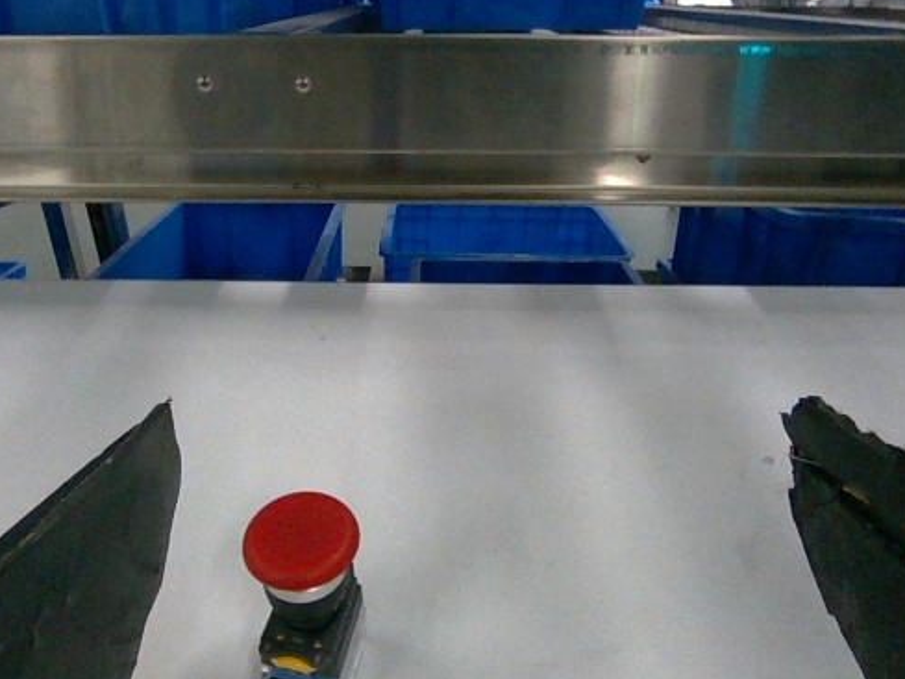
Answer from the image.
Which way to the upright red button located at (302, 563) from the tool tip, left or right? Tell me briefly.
Left, judging by the image.
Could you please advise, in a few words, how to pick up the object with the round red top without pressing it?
Grip its base from the sides.
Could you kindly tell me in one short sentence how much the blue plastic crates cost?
I'm afraid the photo can't tell me what the crates cost.
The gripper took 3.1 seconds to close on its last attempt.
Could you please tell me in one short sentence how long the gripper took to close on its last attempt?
The gripper took 3.1 seconds to close.
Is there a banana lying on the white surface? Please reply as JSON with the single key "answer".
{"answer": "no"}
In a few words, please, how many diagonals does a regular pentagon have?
Five diagonals.
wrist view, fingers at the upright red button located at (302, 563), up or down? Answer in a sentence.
That's a move down.
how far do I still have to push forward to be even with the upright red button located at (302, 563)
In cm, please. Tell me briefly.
7.9 cm.
